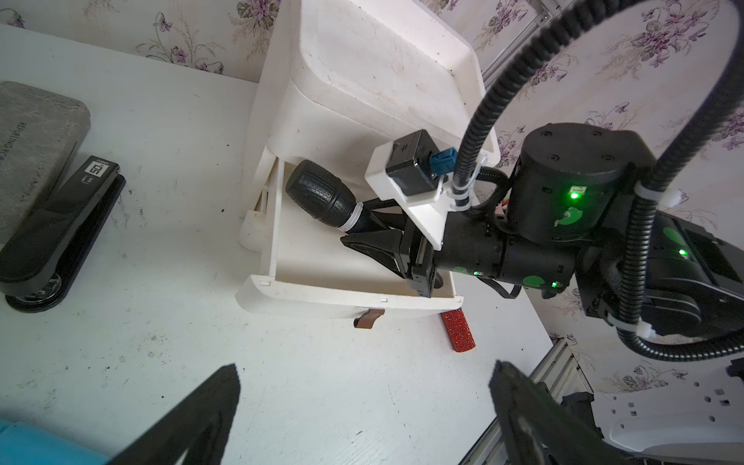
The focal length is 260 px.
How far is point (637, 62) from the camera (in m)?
0.58
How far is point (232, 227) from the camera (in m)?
0.37
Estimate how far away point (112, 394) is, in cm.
24.2
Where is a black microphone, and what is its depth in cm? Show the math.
Location: (322, 197)
Edges: (294, 170), (366, 232)
Apparent size = √((366 - 294)² + (232 - 170)²) = 95 px
True size ≈ 9.0 cm
Distance = focal length · true size / apparent size = 260 · 9.0 / 95 = 24.6 cm
